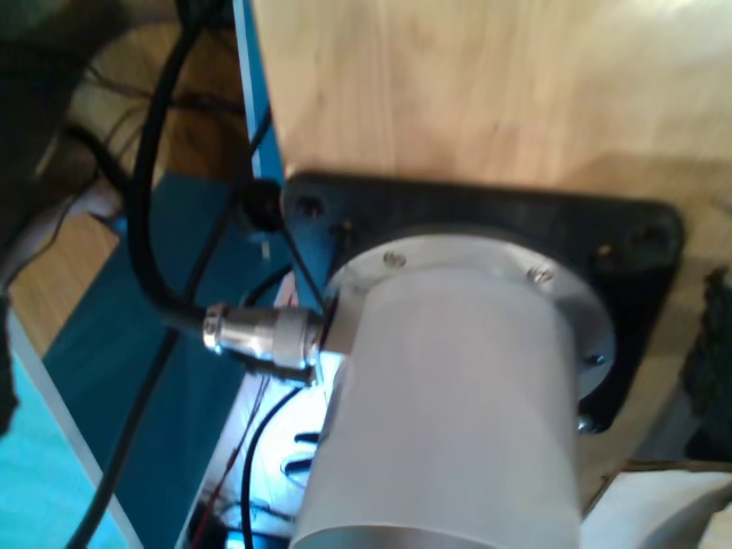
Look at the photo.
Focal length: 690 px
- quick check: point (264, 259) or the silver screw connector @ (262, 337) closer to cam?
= silver screw connector @ (262, 337)
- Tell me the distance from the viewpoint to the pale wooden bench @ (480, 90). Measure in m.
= 0.22
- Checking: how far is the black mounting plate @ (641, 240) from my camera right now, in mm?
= 241
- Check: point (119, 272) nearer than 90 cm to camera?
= no
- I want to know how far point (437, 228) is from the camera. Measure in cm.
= 25
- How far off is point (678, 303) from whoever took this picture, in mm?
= 264
